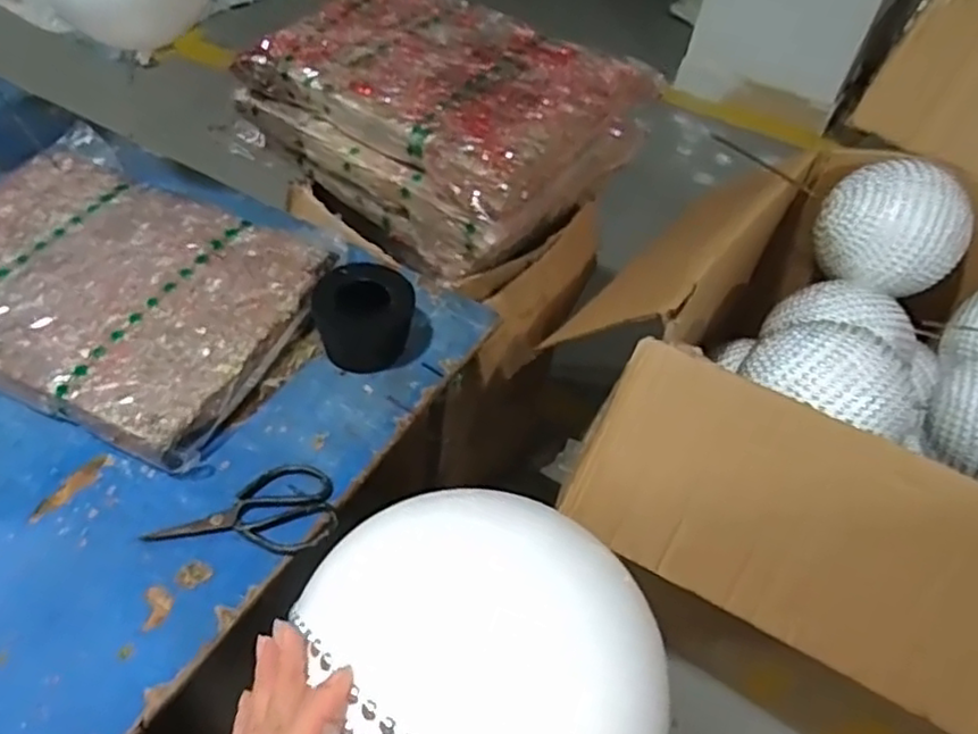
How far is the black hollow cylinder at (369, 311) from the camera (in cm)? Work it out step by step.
Edges: (362, 262), (362, 374)
Actual size ≈ 13.3 cm
Size in pixels = 374 − 262 = 112 px
Focal length ≈ 730 px
Depth = focal length × actual size ÷ size in pixels = 730 × 13.3 ÷ 112 = 86.7 cm
